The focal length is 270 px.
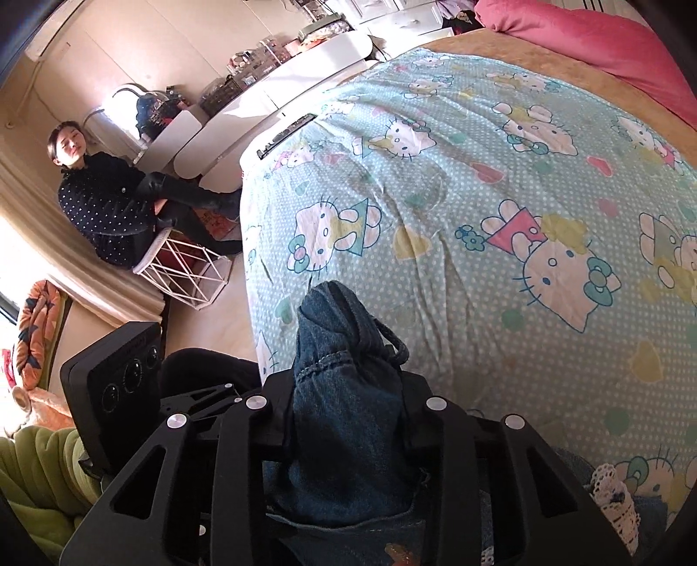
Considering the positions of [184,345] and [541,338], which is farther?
[184,345]

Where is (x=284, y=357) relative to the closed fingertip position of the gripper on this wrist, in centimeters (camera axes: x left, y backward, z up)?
(5.7, -10.2, -2.7)

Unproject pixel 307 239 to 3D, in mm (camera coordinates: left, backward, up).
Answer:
(42, -286, 51)

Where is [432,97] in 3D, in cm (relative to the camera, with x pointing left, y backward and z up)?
(-13.5, -32.3, 29.3)

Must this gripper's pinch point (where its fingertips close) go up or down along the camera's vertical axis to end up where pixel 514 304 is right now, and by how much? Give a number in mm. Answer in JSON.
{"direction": "up", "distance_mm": 24}

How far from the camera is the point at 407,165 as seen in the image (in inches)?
10.76

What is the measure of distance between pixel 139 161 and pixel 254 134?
24.10 inches

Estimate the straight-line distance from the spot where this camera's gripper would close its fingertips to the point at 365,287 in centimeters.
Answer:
9.6

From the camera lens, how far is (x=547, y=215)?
0.551 ft

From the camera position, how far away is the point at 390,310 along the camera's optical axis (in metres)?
0.20

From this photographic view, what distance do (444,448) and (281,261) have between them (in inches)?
10.47

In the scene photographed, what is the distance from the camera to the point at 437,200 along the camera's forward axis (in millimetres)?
230

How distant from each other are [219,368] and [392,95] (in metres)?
0.53

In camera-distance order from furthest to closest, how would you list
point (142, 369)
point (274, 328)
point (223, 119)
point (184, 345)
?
point (184, 345), point (223, 119), point (274, 328), point (142, 369)

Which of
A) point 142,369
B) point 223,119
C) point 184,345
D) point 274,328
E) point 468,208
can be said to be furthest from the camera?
point 184,345

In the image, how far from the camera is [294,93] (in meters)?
1.04

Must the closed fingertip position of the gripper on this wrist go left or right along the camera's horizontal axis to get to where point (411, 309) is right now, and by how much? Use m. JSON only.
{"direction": "right", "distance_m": 0.047}

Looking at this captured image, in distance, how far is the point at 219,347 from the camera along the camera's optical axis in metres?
1.06

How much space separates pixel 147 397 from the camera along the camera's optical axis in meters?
0.13

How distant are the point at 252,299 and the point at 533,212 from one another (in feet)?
1.01

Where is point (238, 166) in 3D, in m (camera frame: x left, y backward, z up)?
(0.541, -1.167, 0.601)

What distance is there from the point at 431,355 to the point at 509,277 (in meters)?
0.08

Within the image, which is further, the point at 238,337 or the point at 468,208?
the point at 238,337

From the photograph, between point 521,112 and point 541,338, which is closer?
point 541,338

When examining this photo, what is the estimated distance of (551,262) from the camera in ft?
0.50

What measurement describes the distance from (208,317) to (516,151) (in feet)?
4.45

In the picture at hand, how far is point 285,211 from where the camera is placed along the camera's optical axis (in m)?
0.34
